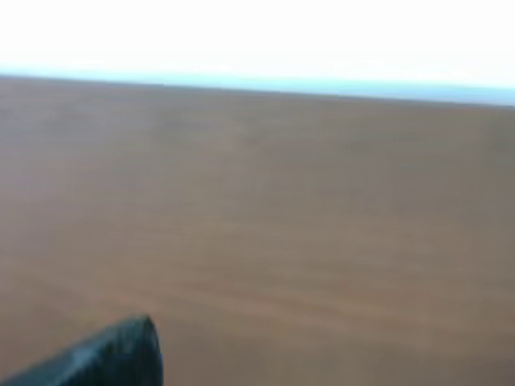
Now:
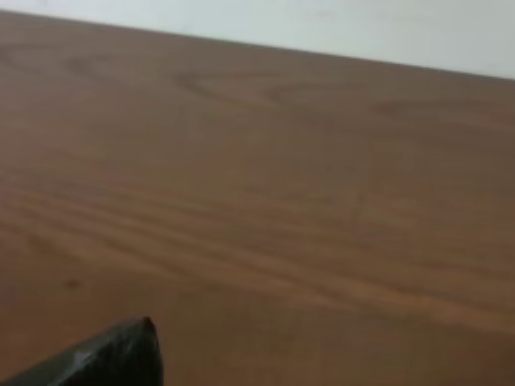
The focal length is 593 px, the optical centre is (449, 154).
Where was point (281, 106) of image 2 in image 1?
[260, 146]
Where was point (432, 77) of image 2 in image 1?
[399, 105]
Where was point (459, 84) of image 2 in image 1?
[425, 111]
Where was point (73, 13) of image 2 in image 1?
[50, 68]
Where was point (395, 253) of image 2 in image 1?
[377, 279]
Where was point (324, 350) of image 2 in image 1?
[320, 373]
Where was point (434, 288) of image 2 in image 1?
[413, 308]
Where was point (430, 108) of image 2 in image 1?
[399, 136]
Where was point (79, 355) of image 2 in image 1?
on the gripper
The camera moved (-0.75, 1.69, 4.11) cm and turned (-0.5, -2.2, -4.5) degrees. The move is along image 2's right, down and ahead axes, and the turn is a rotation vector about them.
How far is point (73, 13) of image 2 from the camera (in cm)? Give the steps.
In image 1: (50, 68)
Lens distortion: small
With the camera's turn undone = (50, 68) rotated by (0.5, 2.2, 4.5) degrees = (90, 35)
Disparity in y = 35 - 13 = 22 px
Pixels from centre = 35 - 154 = -119 px
Depth = (focal length × move down - pixels from centre × move ahead) / disparity = (593 × 1.69 - (-119) × 4.11) / 22 = (1002.17 - (-489.09)) / 22 = 1491.26 / 22 = 67.8 cm
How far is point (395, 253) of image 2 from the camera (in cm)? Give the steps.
In image 1: (377, 279)
Lens distortion: small
With the camera's turn undone = (377, 279) rotated by (0.5, 2.2, 4.5) degrees = (391, 268)
Disparity in y = 268 - 253 = 15 px
Pixels from centre = 268 - 154 = 114 px
Depth = (focal length × move down - pixels from centre × move ahead) / disparity = (593 × 1.69 - 114 × 4.11) / 15 = (1002.17 - 468.54) / 15 = 533.63 / 15 = 35.6 cm
